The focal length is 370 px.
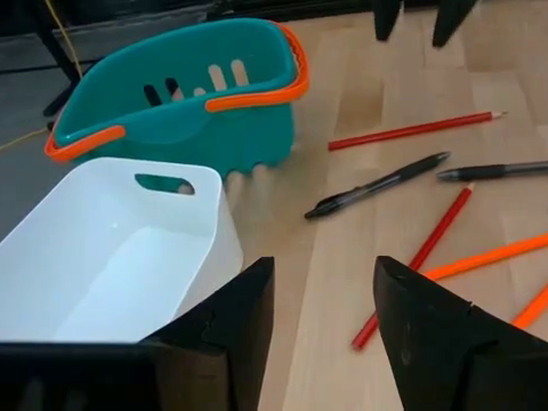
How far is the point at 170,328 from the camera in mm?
63

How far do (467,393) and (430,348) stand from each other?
12mm

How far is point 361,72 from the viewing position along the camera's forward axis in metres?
0.46

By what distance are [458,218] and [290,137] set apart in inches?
6.55

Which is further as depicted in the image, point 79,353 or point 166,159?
point 166,159

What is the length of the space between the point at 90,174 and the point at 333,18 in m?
0.46

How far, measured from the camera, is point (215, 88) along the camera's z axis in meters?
0.44

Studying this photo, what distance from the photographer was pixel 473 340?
0.06 meters

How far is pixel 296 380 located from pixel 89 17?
397.3 centimetres

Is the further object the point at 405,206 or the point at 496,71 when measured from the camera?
the point at 496,71

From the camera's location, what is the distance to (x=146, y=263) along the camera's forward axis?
0.32 m

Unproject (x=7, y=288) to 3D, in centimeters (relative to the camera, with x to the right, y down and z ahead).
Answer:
(-17.6, 5.5, 25.2)

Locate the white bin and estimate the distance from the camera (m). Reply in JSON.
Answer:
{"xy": [74, 263], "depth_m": 0.299}

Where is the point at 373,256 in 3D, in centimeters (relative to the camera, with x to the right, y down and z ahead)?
(7.6, 3.9, 27.8)

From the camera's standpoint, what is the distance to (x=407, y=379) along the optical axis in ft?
0.26

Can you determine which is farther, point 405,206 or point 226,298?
point 405,206

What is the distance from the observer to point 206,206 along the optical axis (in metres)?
0.30

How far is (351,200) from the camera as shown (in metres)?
0.32
